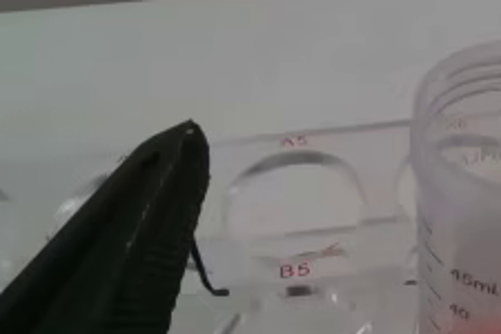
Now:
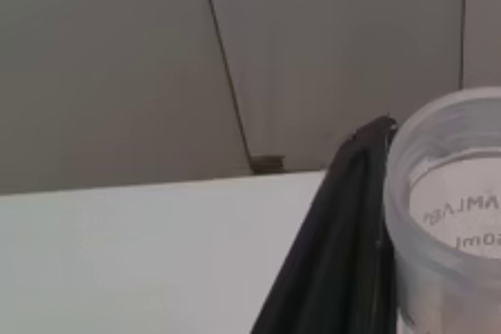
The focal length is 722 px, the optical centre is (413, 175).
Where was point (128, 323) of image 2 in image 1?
[16, 136]
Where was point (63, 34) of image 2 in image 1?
out of view
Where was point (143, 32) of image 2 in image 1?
out of view
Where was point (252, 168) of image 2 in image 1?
hidden
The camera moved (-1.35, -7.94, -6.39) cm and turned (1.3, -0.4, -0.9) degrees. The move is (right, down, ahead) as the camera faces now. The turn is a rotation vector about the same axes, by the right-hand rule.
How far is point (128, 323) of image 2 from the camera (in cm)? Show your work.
Match in image 1: (16, 136)
Lens distortion: small
Corrected for the turn = (16, 136) rotated by (-1.3, 0.4, 0.9) degrees = (23, 146)
Parallax in y = 146 − 323 = -177 px
Pixels from centre = 146 − 175 = -29 px
Depth = (focal length × move down − pixels from centre × move ahead) ÷ parallax = (722 × (-7.94) − (-29) × (-6.39)) ÷ (-177) = (-5732.68 − 185.31) ÷ (-177) = -5917.99 ÷ (-177) = 33.4 cm
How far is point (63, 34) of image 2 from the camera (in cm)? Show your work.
Match in image 1: out of view, so can't triangulate
Estimated depth ≈ 102.7 cm
